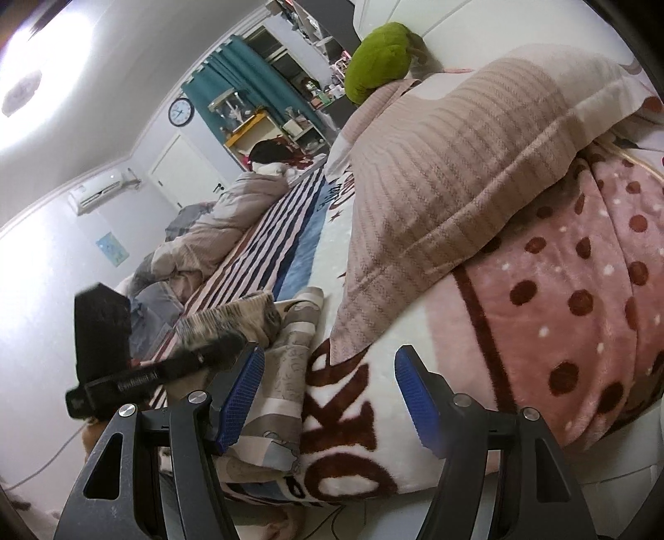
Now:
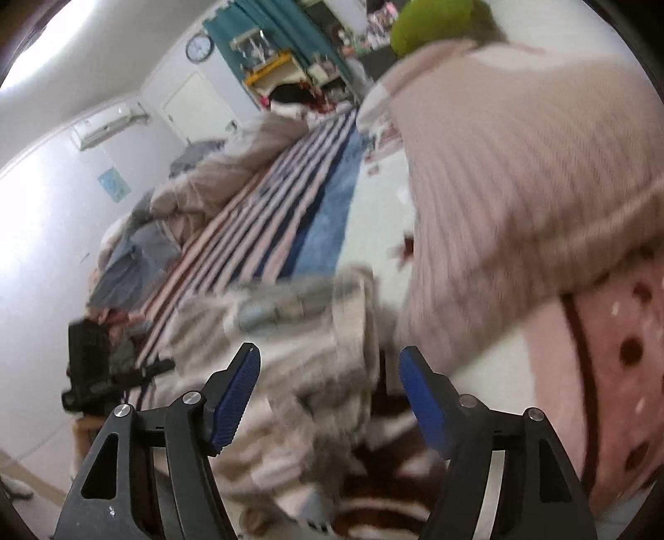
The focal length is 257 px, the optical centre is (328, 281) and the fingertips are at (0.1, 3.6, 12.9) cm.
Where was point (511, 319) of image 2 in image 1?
[413, 295]
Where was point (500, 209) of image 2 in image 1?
[380, 221]
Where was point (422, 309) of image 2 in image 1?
[343, 301]
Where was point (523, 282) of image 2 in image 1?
[411, 267]
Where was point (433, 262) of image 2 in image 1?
[349, 269]
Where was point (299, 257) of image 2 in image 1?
[278, 294]
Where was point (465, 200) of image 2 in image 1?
[363, 220]
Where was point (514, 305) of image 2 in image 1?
[412, 285]
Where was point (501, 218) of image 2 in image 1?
[381, 227]
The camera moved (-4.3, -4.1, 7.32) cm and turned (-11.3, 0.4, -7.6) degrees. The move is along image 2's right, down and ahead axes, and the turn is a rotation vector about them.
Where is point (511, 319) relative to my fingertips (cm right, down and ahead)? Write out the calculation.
Same point in image 1: (413, 295)
Lens distortion: too large to triangulate
Depth ≈ 12.1 cm
Right of the camera ≈ 10.8 cm
Down from the camera ≈ 2.2 cm
Offset = (right, down, depth) − fingertips = (10.8, 2.2, 12.1) − (0.1, 3.6, 12.9) = (10.7, -1.4, -0.8) cm
Would closing now pinch that exact spot? no
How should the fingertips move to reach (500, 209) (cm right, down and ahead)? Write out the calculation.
Same point in image 1: (380, 221)
Lens distortion: too large to triangulate
Depth ≈ 11.1 cm
Right of the camera ≈ 9.3 cm
Down from the camera ≈ -3.9 cm
Offset = (right, down, depth) − fingertips = (9.3, -3.9, 11.1) − (0.1, 3.6, 12.9) = (9.2, -7.5, -1.8) cm
Would closing now pinch that exact spot? no
